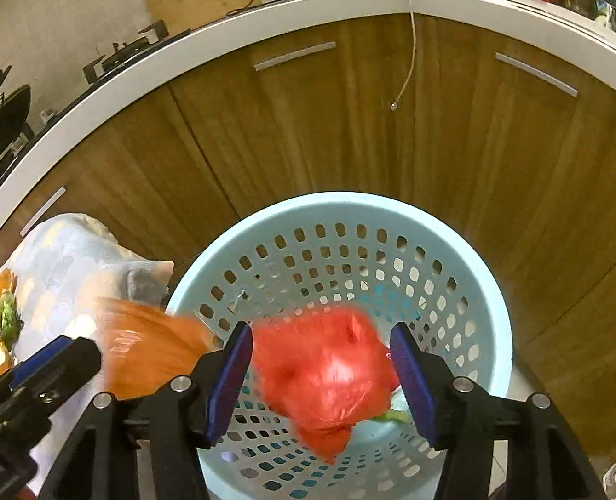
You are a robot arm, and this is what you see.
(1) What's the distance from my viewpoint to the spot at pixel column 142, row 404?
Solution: 0.068 meters.
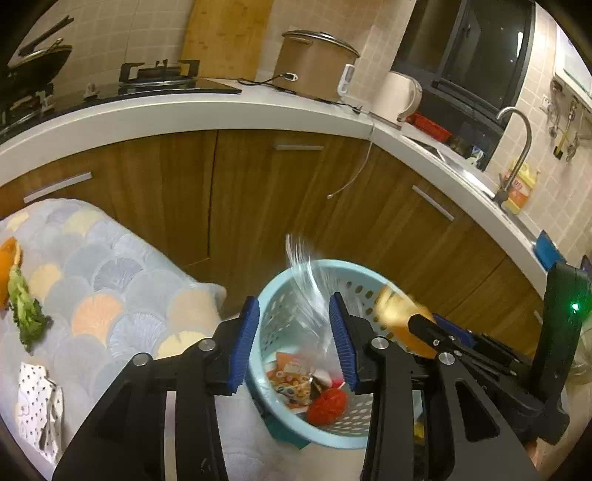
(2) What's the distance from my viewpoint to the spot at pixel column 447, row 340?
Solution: 0.131 meters.
